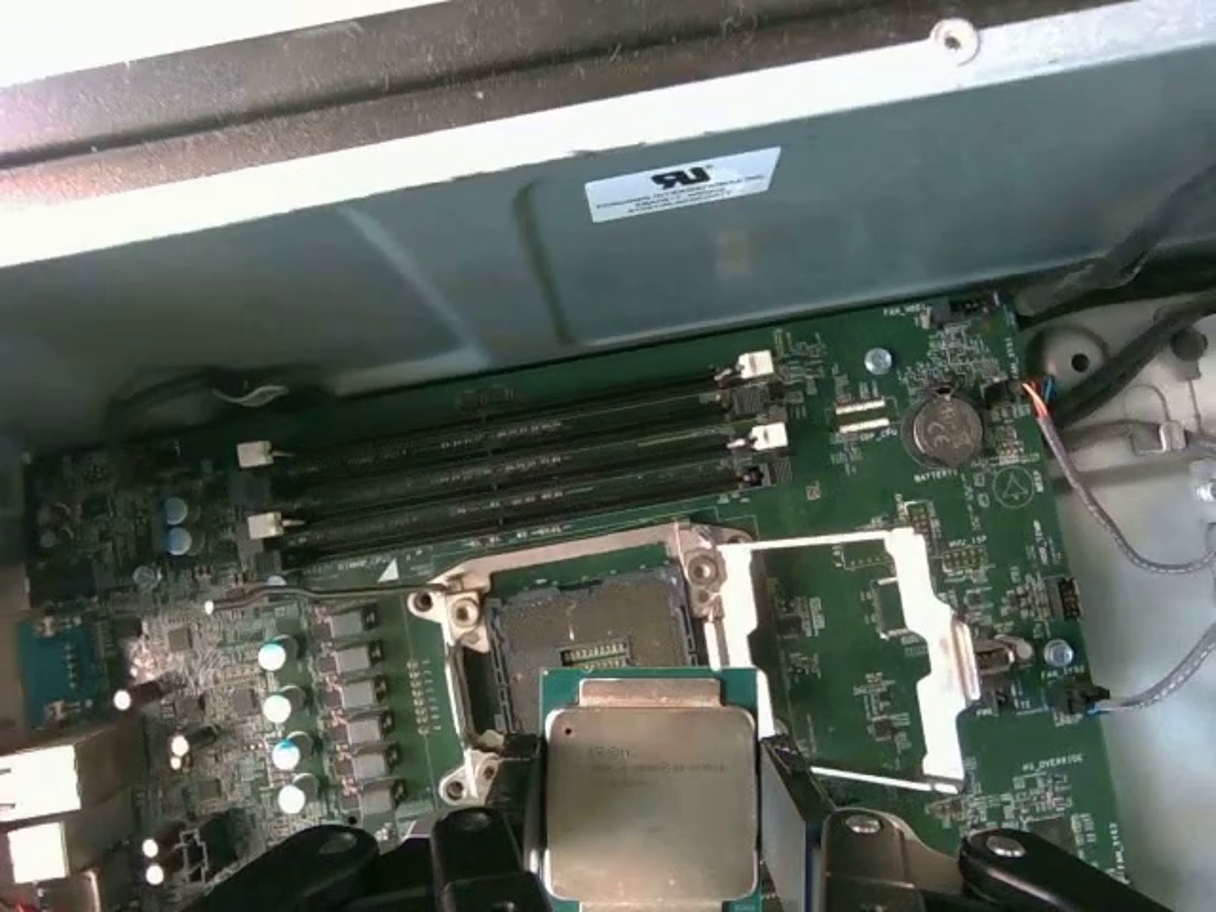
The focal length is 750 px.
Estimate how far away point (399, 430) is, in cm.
22.7
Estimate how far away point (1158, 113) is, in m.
0.124
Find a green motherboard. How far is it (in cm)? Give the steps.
Location: (825, 428)
Opposite edges: (146, 722), (1070, 580)
Span in the image = √((1070 - 146)² + (722 - 580)²) = 935 px
Physical span ≈ 27.7 cm
Depth = focal length · physical span / span in the image = 750 · 27.7 / 935 = 22.2 cm
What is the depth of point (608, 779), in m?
0.144
